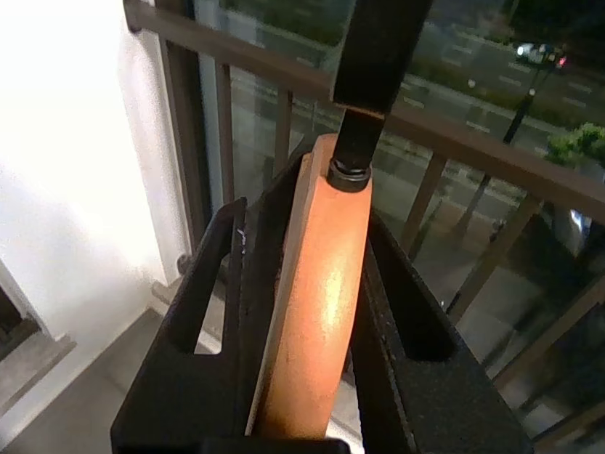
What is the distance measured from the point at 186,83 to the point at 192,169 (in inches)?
9.33

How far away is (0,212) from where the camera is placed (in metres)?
0.94

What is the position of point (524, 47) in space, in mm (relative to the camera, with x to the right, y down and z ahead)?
(240, -196, 546)

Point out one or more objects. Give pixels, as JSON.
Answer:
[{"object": "wooden hanger", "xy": [318, 304]}]

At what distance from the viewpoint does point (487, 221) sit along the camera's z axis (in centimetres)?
69.9

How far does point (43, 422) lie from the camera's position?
138.4 centimetres

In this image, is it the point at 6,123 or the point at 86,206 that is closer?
the point at 6,123

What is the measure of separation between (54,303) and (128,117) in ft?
1.80

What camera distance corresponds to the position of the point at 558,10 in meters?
0.51

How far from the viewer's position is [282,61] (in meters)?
0.72

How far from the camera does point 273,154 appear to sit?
0.85m

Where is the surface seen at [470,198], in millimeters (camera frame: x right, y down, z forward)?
(232, -40, 688)

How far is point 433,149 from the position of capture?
25.37 inches

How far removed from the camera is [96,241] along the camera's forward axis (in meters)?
1.22

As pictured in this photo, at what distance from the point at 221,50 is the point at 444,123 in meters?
0.38

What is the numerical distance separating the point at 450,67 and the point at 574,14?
0.456ft

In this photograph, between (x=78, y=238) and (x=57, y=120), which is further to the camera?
(x=78, y=238)

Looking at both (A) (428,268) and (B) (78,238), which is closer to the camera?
(A) (428,268)
